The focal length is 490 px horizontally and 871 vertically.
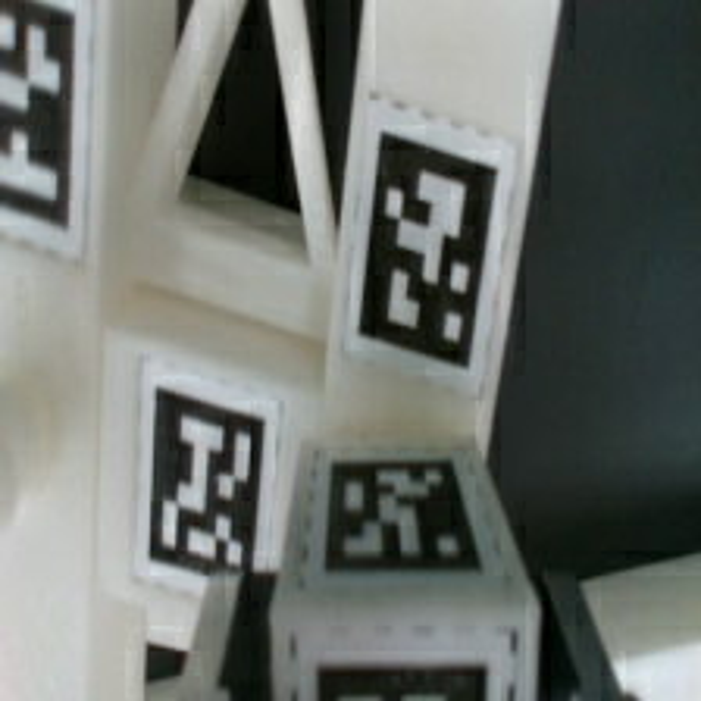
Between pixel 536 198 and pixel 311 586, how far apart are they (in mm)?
148

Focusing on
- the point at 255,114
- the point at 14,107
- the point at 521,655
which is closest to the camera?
the point at 521,655

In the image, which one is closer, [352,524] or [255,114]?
[352,524]

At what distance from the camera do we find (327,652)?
0.194ft

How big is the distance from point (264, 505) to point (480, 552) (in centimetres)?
4.8

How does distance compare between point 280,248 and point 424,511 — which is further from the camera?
point 280,248

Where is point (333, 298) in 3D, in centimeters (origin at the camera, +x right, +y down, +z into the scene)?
(-0.4, -0.5, 9.1)

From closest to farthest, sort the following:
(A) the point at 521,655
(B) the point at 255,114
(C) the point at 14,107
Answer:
(A) the point at 521,655
(C) the point at 14,107
(B) the point at 255,114

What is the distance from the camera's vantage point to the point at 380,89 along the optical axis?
3.33 inches

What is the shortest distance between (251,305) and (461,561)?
5.4 centimetres

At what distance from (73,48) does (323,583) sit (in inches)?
2.68

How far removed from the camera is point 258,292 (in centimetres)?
10.0

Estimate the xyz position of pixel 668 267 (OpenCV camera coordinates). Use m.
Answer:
(0.117, -0.016, 0.186)

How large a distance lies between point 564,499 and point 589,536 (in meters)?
0.015

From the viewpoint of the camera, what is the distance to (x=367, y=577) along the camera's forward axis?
62mm

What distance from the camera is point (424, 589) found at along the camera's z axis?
0.060 meters

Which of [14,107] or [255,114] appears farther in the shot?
[255,114]

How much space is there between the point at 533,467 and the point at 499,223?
12.7 cm

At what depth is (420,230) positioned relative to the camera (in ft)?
0.289

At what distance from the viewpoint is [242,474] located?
0.097 m

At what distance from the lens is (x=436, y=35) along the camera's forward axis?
83 millimetres

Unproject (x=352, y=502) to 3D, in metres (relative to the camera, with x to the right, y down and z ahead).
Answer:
(-0.001, 0.013, 0.072)

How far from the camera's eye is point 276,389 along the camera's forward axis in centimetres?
9.4
